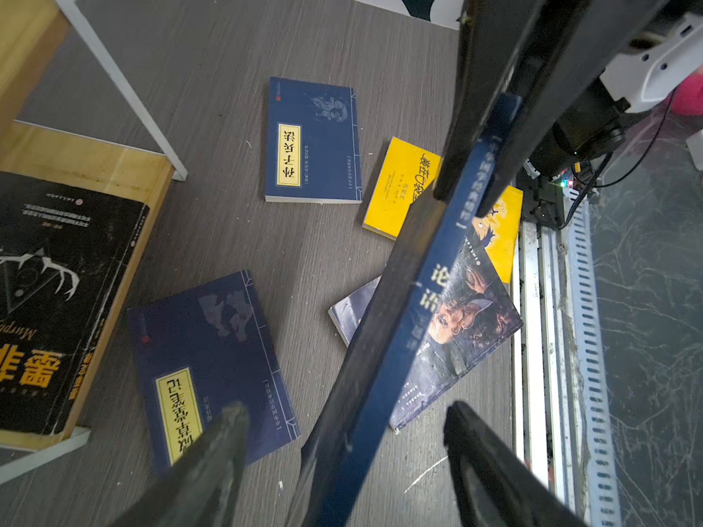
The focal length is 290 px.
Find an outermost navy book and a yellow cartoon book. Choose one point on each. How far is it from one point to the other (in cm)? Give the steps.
Outermost navy book: at (312, 112), depth ≈ 43.3 cm
Yellow cartoon book: at (411, 165), depth ≈ 42.3 cm
Gap across the image ≈ 16.2 cm
Depth gap = 43.3 - 42.3 = 1.0 cm
Distance = sqrt(gap across the image^2 + depth gap^2) = sqrt(16.2^2 + 1.0^2) = 16.2 cm
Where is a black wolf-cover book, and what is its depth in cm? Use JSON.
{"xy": [16, 297], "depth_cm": 27.2}
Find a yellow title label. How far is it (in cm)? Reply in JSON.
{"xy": [174, 387], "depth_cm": 30.0}
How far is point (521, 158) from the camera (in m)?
0.09
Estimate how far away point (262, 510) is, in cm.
29.6
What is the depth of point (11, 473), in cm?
21.3
